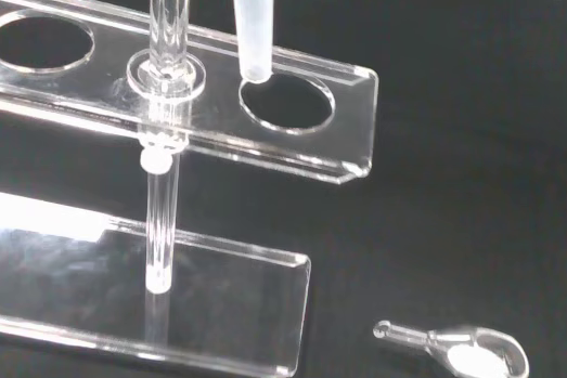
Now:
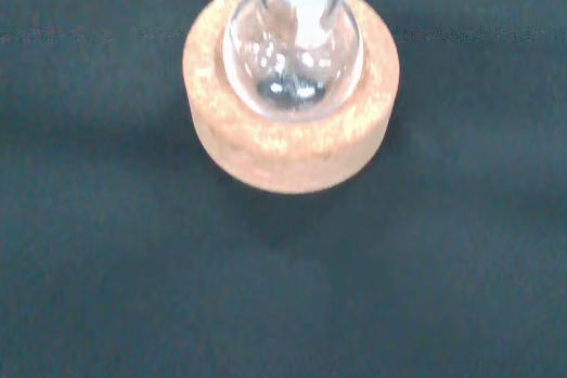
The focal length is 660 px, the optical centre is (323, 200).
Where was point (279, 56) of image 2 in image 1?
out of view
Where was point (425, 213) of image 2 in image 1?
out of view
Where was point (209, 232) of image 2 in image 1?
out of view
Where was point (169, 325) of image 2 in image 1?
out of view
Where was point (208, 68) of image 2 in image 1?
out of view
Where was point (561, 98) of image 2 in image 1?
out of view
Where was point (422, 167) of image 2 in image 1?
out of view
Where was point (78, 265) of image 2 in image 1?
out of view
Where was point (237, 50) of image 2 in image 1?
out of view
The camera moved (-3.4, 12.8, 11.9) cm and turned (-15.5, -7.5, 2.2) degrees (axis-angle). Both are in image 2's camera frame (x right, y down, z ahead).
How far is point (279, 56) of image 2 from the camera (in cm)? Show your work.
Same point in image 1: out of view, so can't triangulate
Depth by eye ≈ 22.1 cm
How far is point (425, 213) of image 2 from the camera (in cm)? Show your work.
Same point in image 1: out of view, so can't triangulate
Depth by eye ≈ 25.2 cm
